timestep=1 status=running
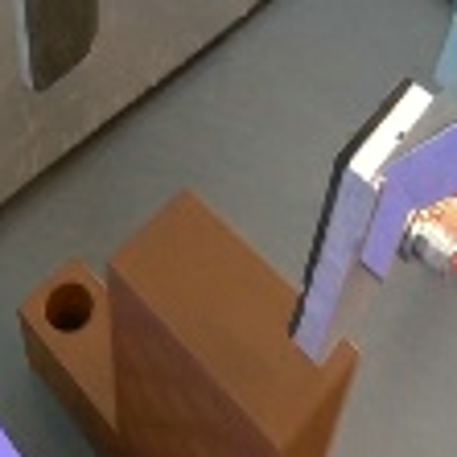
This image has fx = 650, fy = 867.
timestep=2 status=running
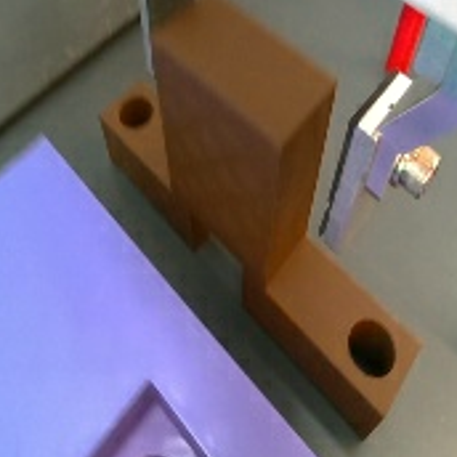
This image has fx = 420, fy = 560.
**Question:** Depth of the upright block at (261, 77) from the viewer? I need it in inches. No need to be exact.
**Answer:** Around 5 inches.

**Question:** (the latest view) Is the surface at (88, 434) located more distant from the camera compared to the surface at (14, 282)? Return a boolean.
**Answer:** False

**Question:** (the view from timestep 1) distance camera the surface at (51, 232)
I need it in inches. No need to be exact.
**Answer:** Around 12 inches.

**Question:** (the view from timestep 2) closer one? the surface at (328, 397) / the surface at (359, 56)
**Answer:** The surface at (328, 397).

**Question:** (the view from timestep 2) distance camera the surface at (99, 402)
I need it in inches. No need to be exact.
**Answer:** Around 5 inches.

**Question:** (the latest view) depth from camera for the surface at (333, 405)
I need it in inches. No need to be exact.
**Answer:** Around 7 inches.

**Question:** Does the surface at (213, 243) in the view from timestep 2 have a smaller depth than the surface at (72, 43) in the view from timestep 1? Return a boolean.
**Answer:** False

